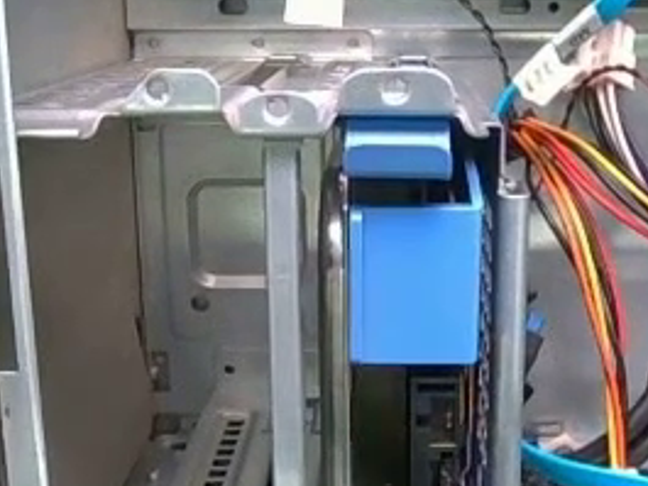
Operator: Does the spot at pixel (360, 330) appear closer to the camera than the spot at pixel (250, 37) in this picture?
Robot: Yep
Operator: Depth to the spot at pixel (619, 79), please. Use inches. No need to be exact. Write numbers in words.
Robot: Eleven inches
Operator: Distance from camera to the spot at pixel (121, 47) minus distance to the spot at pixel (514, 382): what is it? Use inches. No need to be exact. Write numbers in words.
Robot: Five inches
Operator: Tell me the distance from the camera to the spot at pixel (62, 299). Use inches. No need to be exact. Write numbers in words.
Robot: Ten inches
